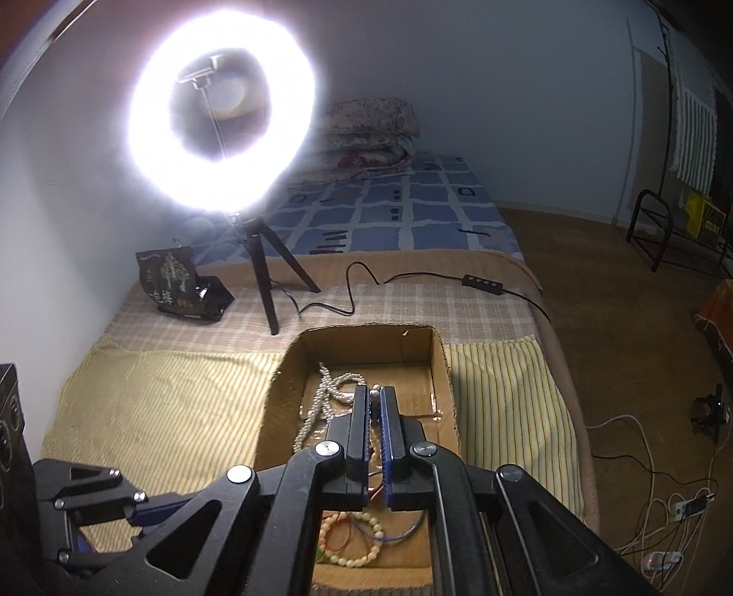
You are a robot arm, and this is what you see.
Depth order question: does point [514, 311] come after point [500, 462] going away from the camera?
Yep.

Which is farther out, point [183, 475] or point [536, 249]?
Point [536, 249].

How far does point [303, 441] lie from the point of view of this shot? A rough figure will do. Don't use digits.
Twenty-nine centimetres.

Estimate the camera's range to point [386, 299]. A rough figure will do. Don't use digits.
Forty-five centimetres.

i need the depth for point [533, 356]
A rough figure will do. Don't use digits.
Thirty-two centimetres.

